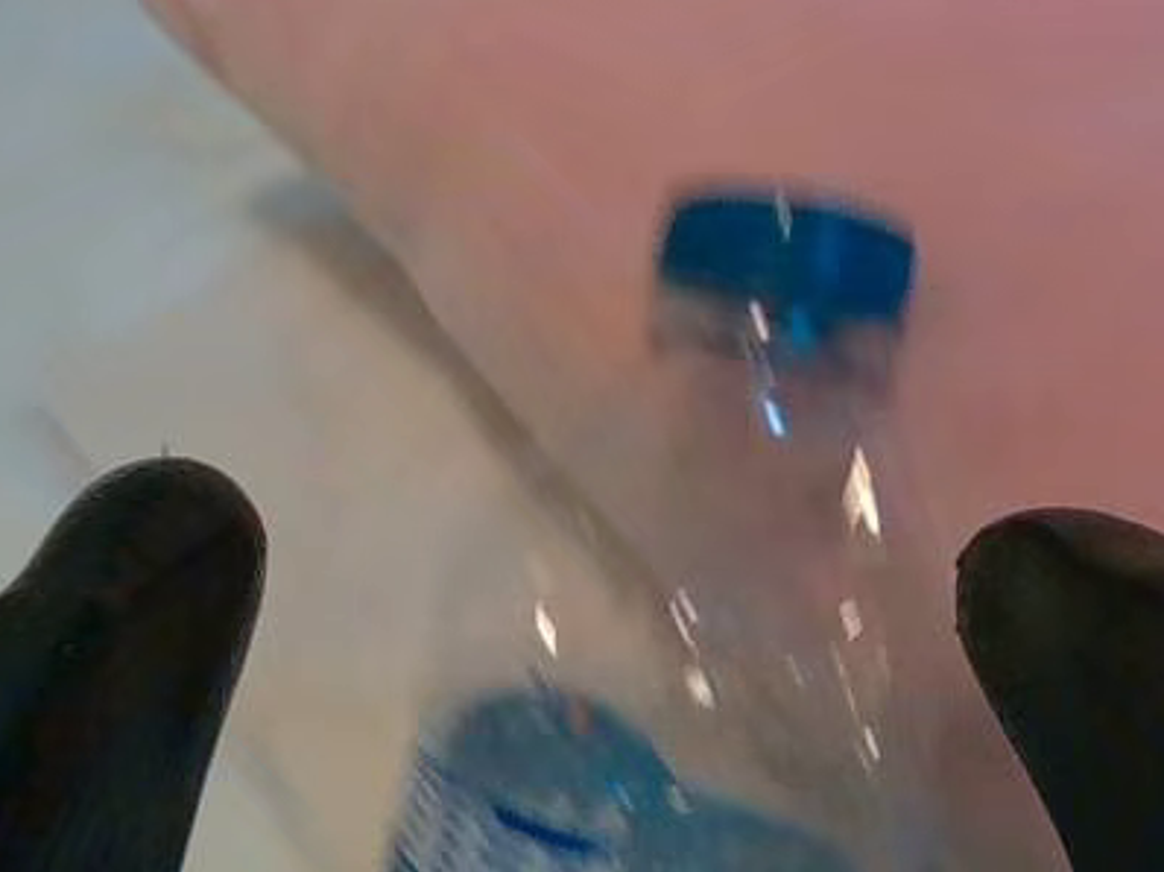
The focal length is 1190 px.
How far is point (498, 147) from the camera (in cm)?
20.6
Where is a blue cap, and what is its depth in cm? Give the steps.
Location: (820, 261)
Edge pixels: (775, 324), (800, 195)
Size in pixels = √((800 − 775)² + (324 − 195)²) = 131 px
True size ≈ 1.6 cm
Depth = focal length × true size / size in pixels = 1190 × 1.6 / 131 = 14.5 cm
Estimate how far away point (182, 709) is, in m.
0.08
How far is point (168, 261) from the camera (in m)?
0.35
